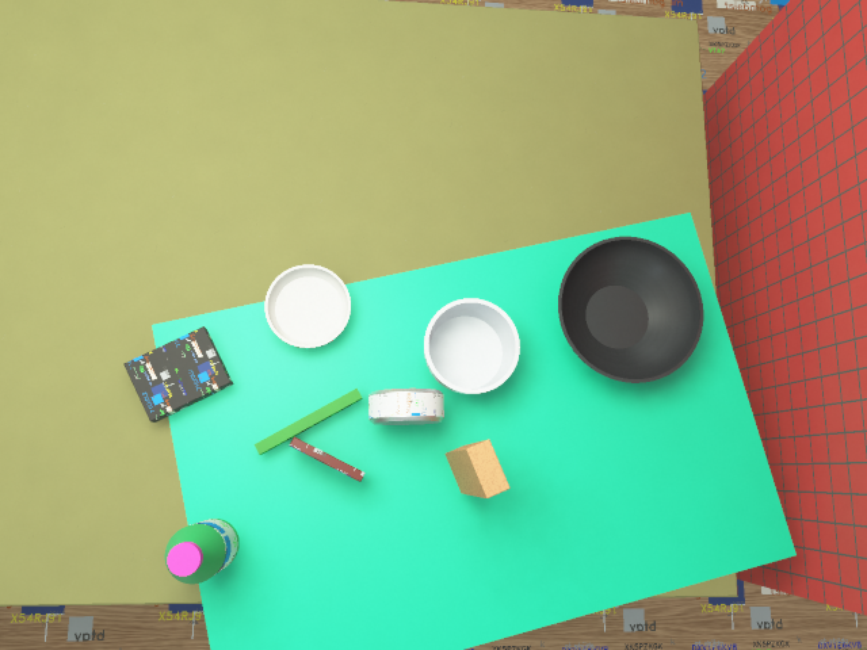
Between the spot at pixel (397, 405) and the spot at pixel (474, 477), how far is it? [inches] 5.1
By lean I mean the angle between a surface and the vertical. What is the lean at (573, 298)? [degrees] 46
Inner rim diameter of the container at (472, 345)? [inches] 4.0
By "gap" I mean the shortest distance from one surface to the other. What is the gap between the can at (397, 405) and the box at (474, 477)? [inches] 1.4
